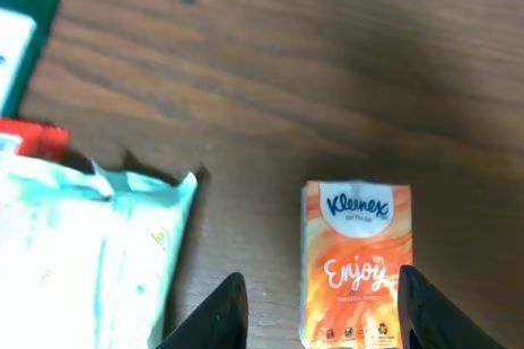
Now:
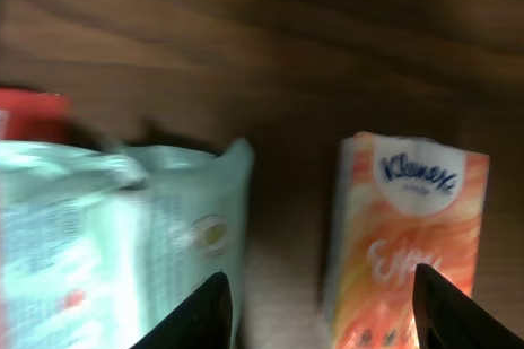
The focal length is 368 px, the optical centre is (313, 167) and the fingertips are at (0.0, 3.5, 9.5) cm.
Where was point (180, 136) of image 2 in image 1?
[147, 168]
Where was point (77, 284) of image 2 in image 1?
[49, 264]
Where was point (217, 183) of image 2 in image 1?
[166, 203]
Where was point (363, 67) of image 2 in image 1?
[295, 130]
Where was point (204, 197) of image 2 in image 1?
[153, 211]
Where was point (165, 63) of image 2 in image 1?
[148, 115]
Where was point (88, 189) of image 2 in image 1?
[71, 197]
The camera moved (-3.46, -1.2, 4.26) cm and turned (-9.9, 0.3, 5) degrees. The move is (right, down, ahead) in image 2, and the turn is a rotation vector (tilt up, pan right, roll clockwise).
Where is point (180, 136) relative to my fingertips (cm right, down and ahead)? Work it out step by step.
In image 1: (147, 168)
Lens distortion: small
Corrected for the turn = (147, 168) rotated by (9.9, -0.3, -5) degrees = (141, 119)
Parallax in x = 141 - 180 = -39 px
Pixels from centre = 141 - 313 = -172 px
Depth = (focal length * move right - pixels from centre * move ahead) / parallax = (368 * (-3.46) - (-172) * 4.26) / (-39) = (-1273.28 - (-732.72)) / (-39) = -540.56 / (-39) = 13.9 cm
Right of the camera = (x - centre x) * depth / focal length = (180 - 313) * 13.9 / 368 = -5.0 cm
Down from the camera = (y - centre y) * depth / focal length = (136 - 167) * 13.9 / 368 = -1.2 cm
Offset = (right, down, depth) - fingertips = (-5.0, -1.2, 13.9) - (0.0, 3.5, 9.5) = (-5.0, -4.7, 4.4) cm
Would closing now pinch that exact spot? no
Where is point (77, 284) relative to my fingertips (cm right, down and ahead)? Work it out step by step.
In image 1: (49, 264)
Lens distortion: small
Corrected for the turn = (49, 264) rotated by (9.9, -0.3, -5) degrees = (62, 220)
Parallax in y = 220 - 284 = -64 px
Pixels from centre = 220 - 167 = 53 px
Depth = (focal length * move down - pixels from centre * move ahead) / parallax = (368 * (-1.2) - 53 * 4.26) / (-64) = (-441.6 - 225.78) / (-64) = -667.38 / (-64) = 10.4 cm
Right of the camera = (x - centre x) * depth / focal length = (77 - 313) * 10.4 / 368 = -6.7 cm
Down from the camera = (y - centre y) * depth / focal length = (284 - 167) * 10.4 / 368 = 3.3 cm
Offset = (right, down, depth) - fingertips = (-6.7, 3.3, 10.4) - (0.0, 3.5, 9.5) = (-6.7, -0.2, 0.9) cm
Would closing now pinch that exact spot? no
